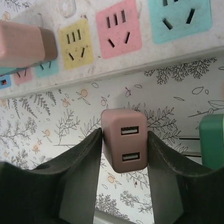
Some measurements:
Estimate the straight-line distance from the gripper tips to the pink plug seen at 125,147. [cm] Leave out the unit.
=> 3
